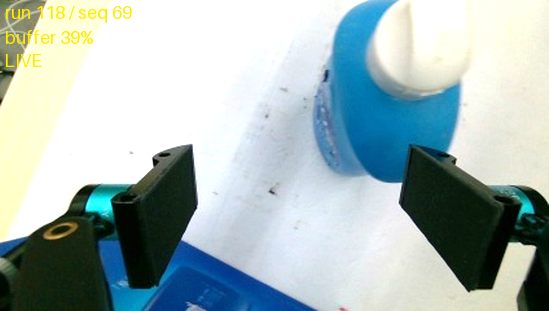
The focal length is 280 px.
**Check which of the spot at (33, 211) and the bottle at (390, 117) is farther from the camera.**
the spot at (33, 211)

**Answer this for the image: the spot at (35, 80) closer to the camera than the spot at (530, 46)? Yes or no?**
no

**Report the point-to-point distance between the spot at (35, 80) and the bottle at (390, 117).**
about 40.0 cm

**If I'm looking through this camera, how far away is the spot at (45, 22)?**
about 33.2 cm

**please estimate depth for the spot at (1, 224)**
about 32.6 cm

